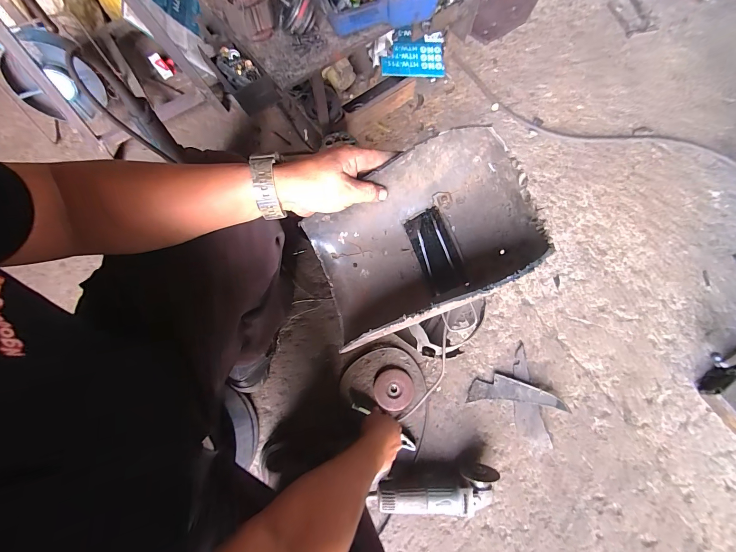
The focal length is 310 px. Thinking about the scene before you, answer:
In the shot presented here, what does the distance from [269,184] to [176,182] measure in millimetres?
95

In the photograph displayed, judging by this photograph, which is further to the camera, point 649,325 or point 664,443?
point 649,325

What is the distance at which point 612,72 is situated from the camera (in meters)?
1.062

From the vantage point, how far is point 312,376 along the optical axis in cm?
76.5

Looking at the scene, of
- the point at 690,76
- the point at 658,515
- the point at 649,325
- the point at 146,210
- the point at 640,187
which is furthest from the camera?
the point at 690,76

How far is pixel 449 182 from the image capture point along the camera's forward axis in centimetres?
38.9

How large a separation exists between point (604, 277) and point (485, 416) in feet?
1.640

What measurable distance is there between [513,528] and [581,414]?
0.300m

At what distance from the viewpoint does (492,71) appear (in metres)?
1.043

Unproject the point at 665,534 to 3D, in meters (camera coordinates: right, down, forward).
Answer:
(0.648, 0.564, 0.681)

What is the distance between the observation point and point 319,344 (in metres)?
0.792

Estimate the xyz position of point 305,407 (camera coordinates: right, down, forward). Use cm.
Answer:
(-14.7, 31.0, 73.5)

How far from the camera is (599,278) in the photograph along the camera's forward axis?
0.846 m

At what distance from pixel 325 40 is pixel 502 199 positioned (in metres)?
0.561

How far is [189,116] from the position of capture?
957mm

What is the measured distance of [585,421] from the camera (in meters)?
0.745

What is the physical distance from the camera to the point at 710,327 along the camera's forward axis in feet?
2.655

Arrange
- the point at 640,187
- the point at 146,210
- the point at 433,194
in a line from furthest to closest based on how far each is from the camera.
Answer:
the point at 640,187, the point at 433,194, the point at 146,210

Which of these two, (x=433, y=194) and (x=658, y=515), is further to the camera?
(x=658, y=515)

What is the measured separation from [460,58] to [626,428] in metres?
1.168

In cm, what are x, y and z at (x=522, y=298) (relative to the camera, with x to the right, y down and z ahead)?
(41.0, 6.0, 83.0)

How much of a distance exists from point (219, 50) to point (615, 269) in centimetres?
112.0

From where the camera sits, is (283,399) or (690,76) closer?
(283,399)
